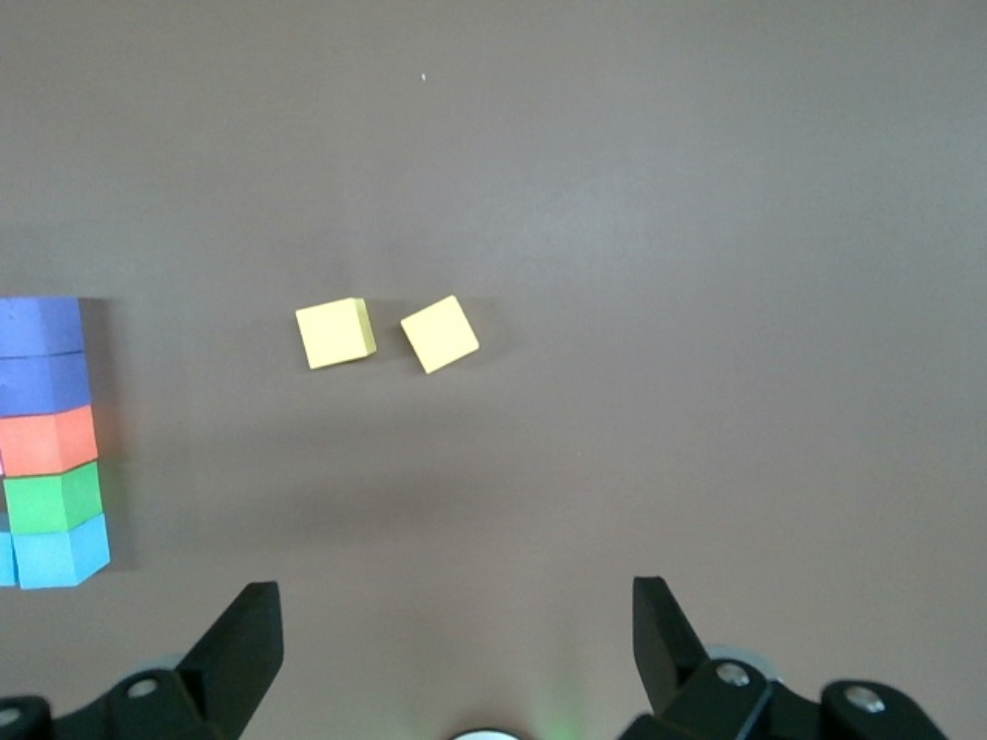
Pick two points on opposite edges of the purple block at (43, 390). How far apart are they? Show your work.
Physical span ≈ 5.8 cm
Endpoints: (41, 358), (46, 413)
Span in the image = √((46 − 41)² + (413 − 358)²) = 55 px
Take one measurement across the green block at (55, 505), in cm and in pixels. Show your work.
Physical span ≈ 6.1 cm
Endpoints: (49, 475), (60, 531)
Span in the image = √((60 − 49)² + (531 − 475)²) = 57 px
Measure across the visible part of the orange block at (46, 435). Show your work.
Physical span ≈ 6.2 cm
Endpoints: (43, 415), (52, 473)
Span in the image = √((52 − 43)² + (473 − 415)²) = 59 px
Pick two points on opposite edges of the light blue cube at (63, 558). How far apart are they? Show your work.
Physical span ≈ 6.0 cm
Endpoints: (57, 532), (70, 586)
Span in the image = √((70 − 57)² + (586 − 532)²) = 56 px
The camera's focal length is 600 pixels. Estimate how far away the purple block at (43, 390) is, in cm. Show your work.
Depth = focal length × physical span / span in the image = 600 × 5.8 / 55 = 63.3 cm
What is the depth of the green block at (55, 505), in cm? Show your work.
Depth = focal length × physical span / span in the image = 600 × 6.1 / 57 = 64.2 cm
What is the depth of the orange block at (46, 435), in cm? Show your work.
Depth = focal length × physical span / span in the image = 600 × 6.2 / 59 = 63.1 cm
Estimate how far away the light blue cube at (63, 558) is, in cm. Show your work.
Depth = focal length × physical span / span in the image = 600 × 6.0 / 56 = 64.3 cm
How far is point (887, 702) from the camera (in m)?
0.09
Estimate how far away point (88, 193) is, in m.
0.65
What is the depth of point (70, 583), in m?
0.64
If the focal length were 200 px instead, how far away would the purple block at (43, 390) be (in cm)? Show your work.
Depth = focal length × physical span / span in the image = 200 × 5.8 / 55 = 21.1 cm
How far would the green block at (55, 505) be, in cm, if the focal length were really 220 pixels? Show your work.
Depth = focal length × physical span / span in the image = 220 × 6.1 / 57 = 23.5 cm
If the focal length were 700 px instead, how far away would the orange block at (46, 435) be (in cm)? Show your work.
Depth = focal length × physical span / span in the image = 700 × 6.2 / 59 = 73.6 cm
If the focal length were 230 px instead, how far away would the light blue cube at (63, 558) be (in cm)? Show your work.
Depth = focal length × physical span / span in the image = 230 × 6.0 / 56 = 24.6 cm
